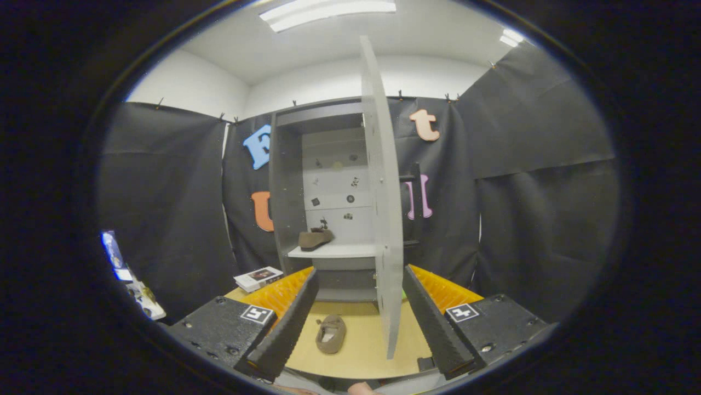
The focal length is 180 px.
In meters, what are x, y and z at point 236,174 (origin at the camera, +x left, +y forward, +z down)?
(0.664, 0.809, -0.160)

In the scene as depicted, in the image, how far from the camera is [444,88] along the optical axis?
79.1 centimetres

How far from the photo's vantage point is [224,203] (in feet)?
2.631

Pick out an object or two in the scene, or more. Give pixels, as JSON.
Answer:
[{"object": "dark stand", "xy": [416, 203]}, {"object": "table", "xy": [361, 345]}, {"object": "small white box", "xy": [257, 278]}, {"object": "grey shoe cabinet", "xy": [323, 181]}]

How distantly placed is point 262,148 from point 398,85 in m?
0.898

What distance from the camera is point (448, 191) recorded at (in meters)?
0.764

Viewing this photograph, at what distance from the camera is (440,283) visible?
3.62 inches

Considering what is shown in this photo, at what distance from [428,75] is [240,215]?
1525 mm

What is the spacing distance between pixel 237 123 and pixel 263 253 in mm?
918

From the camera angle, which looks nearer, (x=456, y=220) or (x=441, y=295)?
(x=441, y=295)

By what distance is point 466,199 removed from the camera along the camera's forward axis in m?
0.756

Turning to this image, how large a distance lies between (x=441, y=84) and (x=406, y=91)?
28.5 cm

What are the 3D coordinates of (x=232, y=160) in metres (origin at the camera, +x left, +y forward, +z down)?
(0.709, 0.809, -0.256)

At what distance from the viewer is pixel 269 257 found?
0.787m

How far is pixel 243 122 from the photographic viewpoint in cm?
83.2

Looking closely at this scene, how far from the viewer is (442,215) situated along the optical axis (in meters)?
0.766

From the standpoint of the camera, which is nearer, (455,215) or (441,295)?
(441,295)
